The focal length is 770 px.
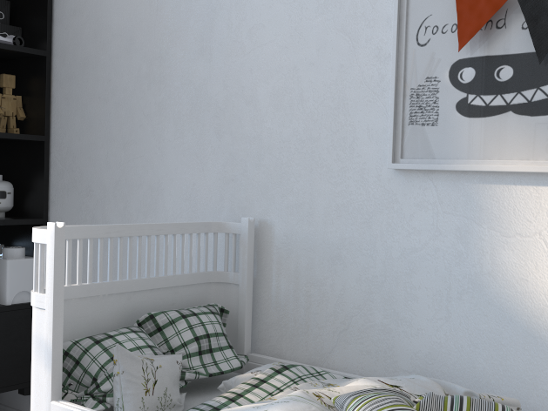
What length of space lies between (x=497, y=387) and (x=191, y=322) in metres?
0.79

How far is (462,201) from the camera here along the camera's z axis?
1831mm

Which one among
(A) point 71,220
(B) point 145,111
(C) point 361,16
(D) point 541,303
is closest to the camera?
(D) point 541,303

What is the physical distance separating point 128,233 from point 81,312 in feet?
0.76

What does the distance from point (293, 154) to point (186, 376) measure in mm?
670

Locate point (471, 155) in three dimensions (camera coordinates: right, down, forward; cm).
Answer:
(46, -12, 179)

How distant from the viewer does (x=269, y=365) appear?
189 centimetres

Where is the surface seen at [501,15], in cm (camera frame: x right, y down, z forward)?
(52, -44, 174)

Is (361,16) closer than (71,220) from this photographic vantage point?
Yes

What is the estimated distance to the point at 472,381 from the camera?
1814 mm

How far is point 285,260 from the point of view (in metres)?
2.18

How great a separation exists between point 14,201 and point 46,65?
1.75 ft

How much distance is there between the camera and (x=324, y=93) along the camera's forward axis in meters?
2.09

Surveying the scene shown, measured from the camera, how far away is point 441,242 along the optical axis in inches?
73.5

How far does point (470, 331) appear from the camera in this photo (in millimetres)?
1817

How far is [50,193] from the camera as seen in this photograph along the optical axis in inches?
114

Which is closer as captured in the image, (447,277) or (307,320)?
(447,277)

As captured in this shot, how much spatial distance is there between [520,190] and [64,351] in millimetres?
1123

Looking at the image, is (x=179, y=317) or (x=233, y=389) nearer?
(x=233, y=389)

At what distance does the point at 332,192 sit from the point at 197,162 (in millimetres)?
521

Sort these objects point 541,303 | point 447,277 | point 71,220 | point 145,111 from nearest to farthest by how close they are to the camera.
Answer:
point 541,303, point 447,277, point 145,111, point 71,220

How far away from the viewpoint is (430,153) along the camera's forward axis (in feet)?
6.09

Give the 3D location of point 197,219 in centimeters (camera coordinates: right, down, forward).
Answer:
(-24, 4, 240)
